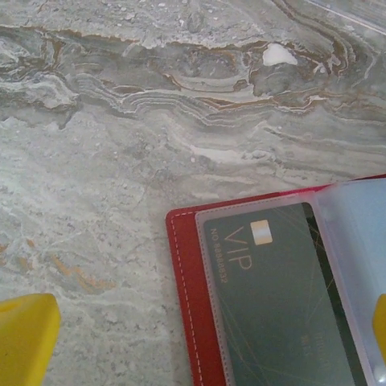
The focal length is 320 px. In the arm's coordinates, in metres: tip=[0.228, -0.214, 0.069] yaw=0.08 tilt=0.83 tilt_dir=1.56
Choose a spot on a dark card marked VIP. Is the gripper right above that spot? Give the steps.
Dark card marked VIP: pixel (280, 297)
Spot straight below the gripper: (204, 313)
Error right in the picture ≈ 0.033 m
Error up in the picture ≈ 0.007 m
Picture right, in the arm's axes = (cos(yaw), sin(yaw)) = (cos(0.08), sin(0.08)) = (0.997, 0.080)
Picture up, in the arm's axes = (-sin(yaw), cos(yaw)) = (-0.080, 0.997)
Move = error right × picture right + error up × picture up = 0.033 × (0.997, 0.080) + 0.007 × (-0.080, 0.997) = (0.032, 0.010) m
New position = tip + move = (0.228, -0.214) + (0.032, 0.010) = (0.260, -0.204) m
Length of the move = √(0.032² + 0.010²) = 0.034 m
Lined up (within 0.02 m)? 0.034 ≥ 0.02, so no
